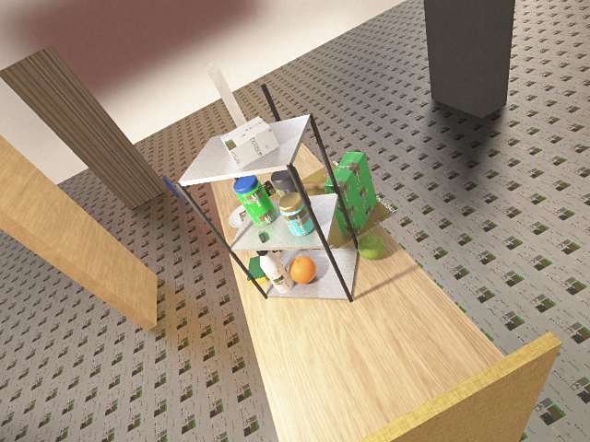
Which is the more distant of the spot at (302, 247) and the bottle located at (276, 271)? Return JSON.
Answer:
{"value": "bottle located at (276, 271)"}
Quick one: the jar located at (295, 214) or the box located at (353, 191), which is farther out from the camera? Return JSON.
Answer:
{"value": "box"}
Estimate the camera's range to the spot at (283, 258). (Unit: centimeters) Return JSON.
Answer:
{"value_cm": 105.4}
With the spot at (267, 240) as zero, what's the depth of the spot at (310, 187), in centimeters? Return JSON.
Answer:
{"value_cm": 46.9}
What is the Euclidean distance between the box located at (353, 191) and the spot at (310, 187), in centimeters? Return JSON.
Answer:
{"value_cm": 34.0}
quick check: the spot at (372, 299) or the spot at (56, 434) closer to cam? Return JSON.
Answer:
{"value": "spot at (372, 299)"}
